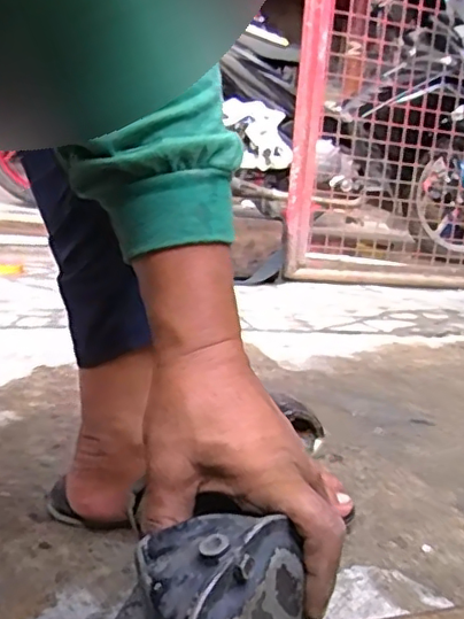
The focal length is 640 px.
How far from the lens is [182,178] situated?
0.34 m

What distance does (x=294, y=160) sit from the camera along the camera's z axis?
5.735ft

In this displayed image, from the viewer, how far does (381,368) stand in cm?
103.7

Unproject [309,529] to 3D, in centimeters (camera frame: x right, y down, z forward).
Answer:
(3.9, 10.9, 31.0)

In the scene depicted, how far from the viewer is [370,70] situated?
1.78 m

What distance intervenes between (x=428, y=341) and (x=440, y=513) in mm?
685

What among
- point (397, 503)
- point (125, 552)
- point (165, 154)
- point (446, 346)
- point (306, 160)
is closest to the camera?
point (165, 154)

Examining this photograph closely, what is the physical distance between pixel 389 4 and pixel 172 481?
5.753ft

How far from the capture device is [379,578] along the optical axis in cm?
48.1

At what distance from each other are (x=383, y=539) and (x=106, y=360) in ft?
0.90

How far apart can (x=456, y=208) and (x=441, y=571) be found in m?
1.84

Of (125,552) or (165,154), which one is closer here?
(165,154)

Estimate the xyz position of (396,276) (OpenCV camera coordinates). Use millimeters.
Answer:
(506, -102, 1915)

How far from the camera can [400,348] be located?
1154 mm

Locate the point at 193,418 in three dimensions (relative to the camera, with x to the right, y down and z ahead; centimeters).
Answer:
(-1.8, 5.6, 33.1)

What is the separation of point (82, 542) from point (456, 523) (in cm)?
32.4

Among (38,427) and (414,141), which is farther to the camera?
(414,141)

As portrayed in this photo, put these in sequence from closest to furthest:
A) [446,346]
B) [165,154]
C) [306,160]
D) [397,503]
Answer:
[165,154] < [397,503] < [446,346] < [306,160]

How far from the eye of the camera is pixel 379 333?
125.0 centimetres

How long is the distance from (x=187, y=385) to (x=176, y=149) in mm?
120

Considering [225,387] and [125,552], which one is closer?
[225,387]

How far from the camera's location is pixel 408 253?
79.53 inches

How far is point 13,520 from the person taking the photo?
0.54 m
